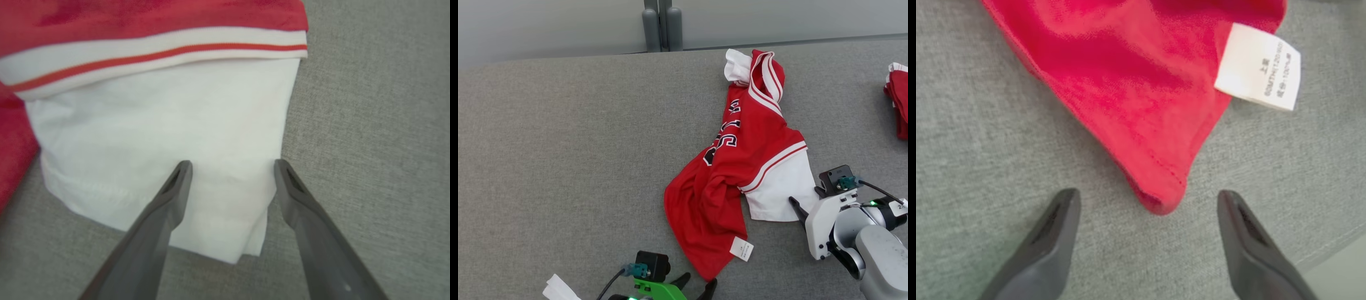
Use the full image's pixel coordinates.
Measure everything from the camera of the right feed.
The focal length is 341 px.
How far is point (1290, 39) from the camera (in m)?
0.17
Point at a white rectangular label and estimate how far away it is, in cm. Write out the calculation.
Location: (1259, 67)
Endpoints: (1252, 102), (1272, 34)
Apparent span = √((1272 - 1252)² + (102 - 34)²) = 71 px
Real span ≈ 2.7 cm
Depth = focal length × real span / apparent span = 341 × 2.7 / 71 = 13.0 cm
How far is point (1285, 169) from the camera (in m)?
0.16
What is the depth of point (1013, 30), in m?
0.10
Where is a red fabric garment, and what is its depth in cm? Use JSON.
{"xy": [1124, 40], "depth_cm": 10.6}
